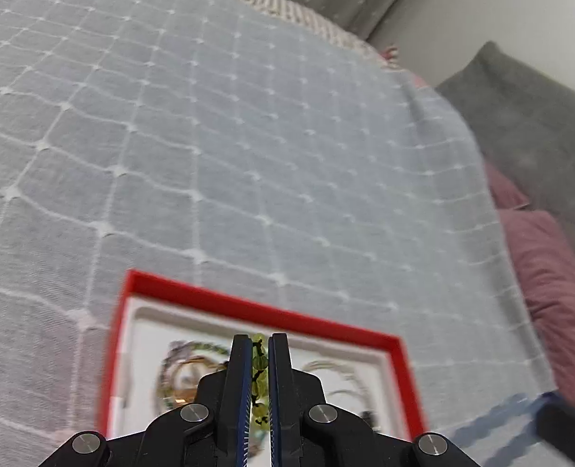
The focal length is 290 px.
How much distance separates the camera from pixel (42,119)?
21.3 centimeters

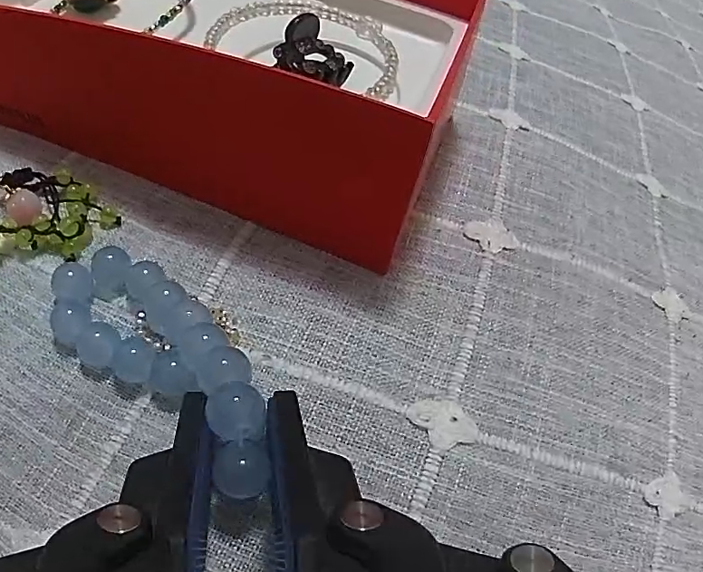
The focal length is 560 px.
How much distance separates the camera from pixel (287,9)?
18.0 centimeters

